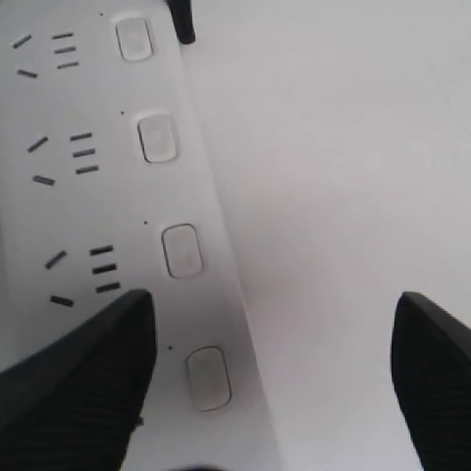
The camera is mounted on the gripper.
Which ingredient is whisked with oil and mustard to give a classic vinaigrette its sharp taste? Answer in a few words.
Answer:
Vinegar
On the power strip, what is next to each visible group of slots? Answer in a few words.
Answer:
A rounded rectangular button
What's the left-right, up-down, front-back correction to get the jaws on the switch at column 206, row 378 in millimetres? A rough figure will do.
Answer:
20 to the left, 25 down and 20 forward
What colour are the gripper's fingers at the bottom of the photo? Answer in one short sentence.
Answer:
The gripper's fingers are black.
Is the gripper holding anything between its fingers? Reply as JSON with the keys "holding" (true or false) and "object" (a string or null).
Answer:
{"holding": false, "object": null}
